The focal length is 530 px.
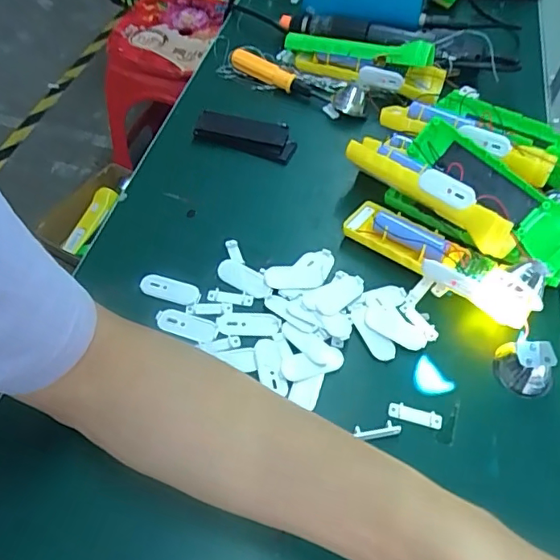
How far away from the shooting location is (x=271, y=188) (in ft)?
1.664

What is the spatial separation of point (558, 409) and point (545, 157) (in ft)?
0.776

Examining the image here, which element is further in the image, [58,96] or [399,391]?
[58,96]

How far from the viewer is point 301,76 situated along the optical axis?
0.599 m

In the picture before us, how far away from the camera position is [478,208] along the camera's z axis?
40.6cm

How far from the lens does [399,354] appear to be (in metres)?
0.401

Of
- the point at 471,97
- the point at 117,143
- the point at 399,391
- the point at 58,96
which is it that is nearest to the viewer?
the point at 399,391

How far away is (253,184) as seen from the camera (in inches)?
20.10

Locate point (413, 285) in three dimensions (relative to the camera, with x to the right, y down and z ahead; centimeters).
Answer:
(11.1, 0.4, 43.7)

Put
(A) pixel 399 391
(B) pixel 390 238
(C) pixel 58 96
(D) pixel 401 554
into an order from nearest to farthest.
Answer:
(D) pixel 401 554 → (A) pixel 399 391 → (B) pixel 390 238 → (C) pixel 58 96

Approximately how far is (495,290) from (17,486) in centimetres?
37.2

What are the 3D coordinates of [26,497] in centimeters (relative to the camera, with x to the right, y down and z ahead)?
(-16.9, 14.5, 35.0)

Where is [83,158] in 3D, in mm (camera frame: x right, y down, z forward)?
(-643, -396, 1721)

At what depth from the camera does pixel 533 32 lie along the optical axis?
71.6cm

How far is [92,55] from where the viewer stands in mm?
1992

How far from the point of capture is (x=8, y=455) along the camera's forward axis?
356 mm

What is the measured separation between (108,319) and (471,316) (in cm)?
28.5

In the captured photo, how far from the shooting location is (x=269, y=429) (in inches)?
10.38

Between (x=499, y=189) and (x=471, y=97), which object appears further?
(x=471, y=97)

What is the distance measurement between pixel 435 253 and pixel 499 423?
0.443 ft

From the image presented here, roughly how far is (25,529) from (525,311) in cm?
38.5

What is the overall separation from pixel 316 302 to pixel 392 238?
86 mm

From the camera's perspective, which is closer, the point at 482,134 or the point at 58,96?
the point at 482,134
